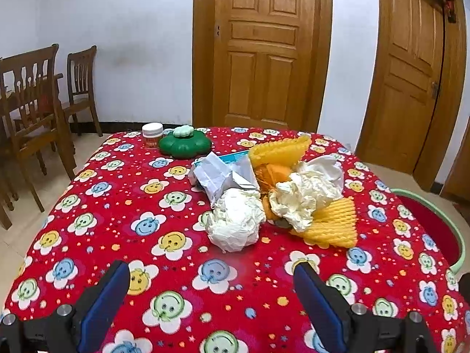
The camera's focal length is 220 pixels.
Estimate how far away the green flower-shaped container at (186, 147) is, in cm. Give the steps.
Physical size ≈ 9.4 cm
Edges: (159, 147), (211, 142)
Size in the image = √((211 - 159)² + (147 - 142)²) = 52 px
Depth = focal length × physical size / size in the image = 220 × 9.4 / 52 = 39.8 cm
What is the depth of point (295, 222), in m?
0.210
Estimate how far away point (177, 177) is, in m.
0.330
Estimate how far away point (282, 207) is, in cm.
21.5
